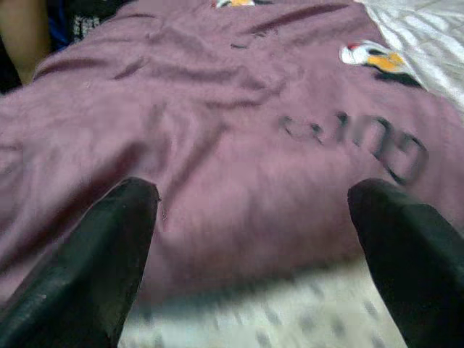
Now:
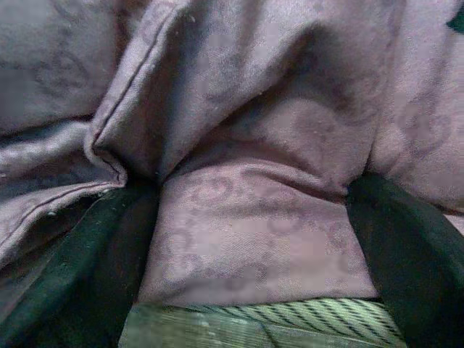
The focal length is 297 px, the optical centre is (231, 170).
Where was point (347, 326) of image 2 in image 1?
out of view
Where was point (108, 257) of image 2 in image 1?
on the gripper
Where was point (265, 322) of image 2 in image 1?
out of view
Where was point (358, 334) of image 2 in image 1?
out of view
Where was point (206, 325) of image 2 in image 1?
out of view
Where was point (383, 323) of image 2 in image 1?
out of view
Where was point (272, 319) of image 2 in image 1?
out of view
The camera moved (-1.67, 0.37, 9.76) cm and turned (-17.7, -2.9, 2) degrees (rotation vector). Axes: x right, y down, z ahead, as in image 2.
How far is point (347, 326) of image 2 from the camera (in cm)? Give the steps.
In image 1: out of view, so can't triangulate
Estimated depth ≈ 7.2 cm
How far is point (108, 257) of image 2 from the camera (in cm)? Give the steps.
In image 1: it moves with the camera, so can't triangulate
Estimated depth ≈ 6.8 cm
